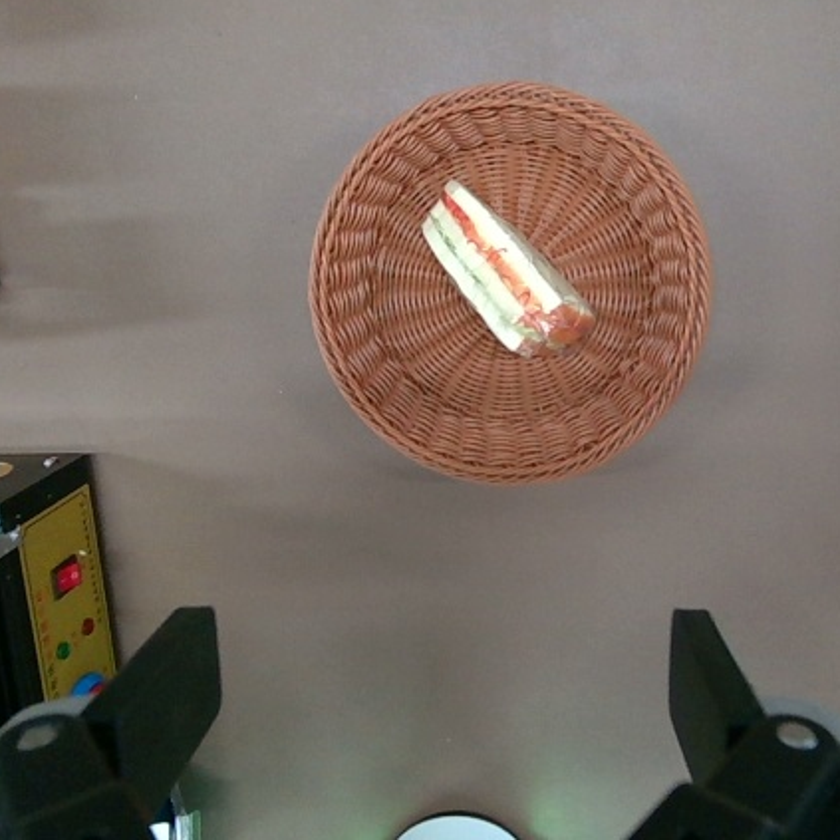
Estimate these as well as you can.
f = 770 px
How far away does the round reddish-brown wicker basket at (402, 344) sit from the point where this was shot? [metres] 0.619
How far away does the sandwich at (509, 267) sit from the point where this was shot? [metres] 0.512
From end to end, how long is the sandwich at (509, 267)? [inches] 5.7
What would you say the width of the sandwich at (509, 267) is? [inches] 2.2
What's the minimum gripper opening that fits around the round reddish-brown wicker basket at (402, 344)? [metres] 0.291
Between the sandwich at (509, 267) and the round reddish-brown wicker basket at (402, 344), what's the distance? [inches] 5.7
